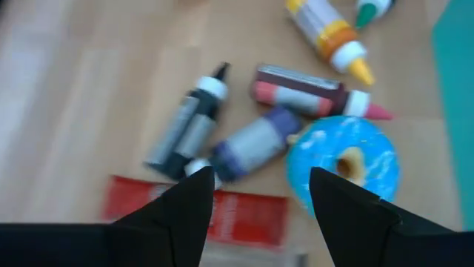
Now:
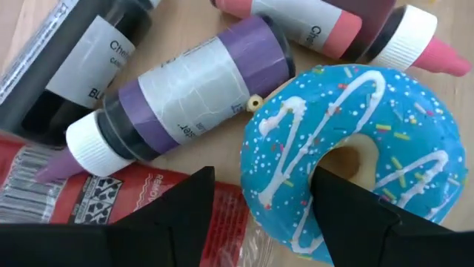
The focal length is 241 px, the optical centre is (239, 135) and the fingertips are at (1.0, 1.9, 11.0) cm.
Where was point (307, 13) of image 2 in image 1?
[304, 101]
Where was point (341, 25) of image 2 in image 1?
[321, 104]
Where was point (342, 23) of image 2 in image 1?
[321, 103]
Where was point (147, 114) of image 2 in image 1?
[231, 155]
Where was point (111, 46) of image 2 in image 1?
[205, 124]
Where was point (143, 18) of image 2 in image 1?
[217, 109]
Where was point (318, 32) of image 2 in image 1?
[311, 108]
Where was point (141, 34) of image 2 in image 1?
[217, 117]
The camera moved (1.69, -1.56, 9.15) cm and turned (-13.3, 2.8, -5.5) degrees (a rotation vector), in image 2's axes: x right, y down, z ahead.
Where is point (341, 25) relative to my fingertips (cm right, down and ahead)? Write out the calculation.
Same point in image 1: (321, 104)
Lens distortion: small, but the shift is too small to rely on once the turn is undone
Estimated depth ≈ 10.3 cm
Right of the camera = (x - centre x) × depth / focal length = (341 - 239) × 10.3 / 241 = 4.4 cm
Down from the camera = (y - centre y) × depth / focal length = (25 - 135) × 10.3 / 241 = -4.7 cm
From the fingertips = (right, down, depth) - fingertips = (4.4, -4.7, 10.3) - (1.0, 1.9, 11.0) = (3.4, -6.6, -0.7) cm
If I closed now, would that point be between the fingertips? no
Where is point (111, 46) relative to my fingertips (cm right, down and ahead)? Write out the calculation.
Same point in image 1: (205, 124)
Lens distortion: small
Without the rotation = (205, 124) rotated by (13.3, -2.8, 5.5) degrees = (195, 62)
Disparity in x = 195 - 111 = 84 px
Pixels from centre = 195 - 239 = -44 px
Depth = (focal length × move right - pixels from centre × move ahead) / disparity = (241 × 1.69 - (-44) × 9.15) / 84 = (407.29 - (-402.6)) / 84 = 809.89 / 84 = 9.6 cm
Right of the camera = (x - centre x) × depth / focal length = (111 - 239) × 9.6 / 241 = -5.1 cm
Down from the camera = (y - centre y) × depth / focal length = (46 - 135) × 9.6 / 241 = -3.5 cm
From the fingertips = (right, down, depth) - fingertips = (-5.1, -3.5, 9.6) - (1.0, 1.9, 11.0) = (-6.1, -5.4, -1.4) cm
If I closed now, would that point be between the fingertips? no
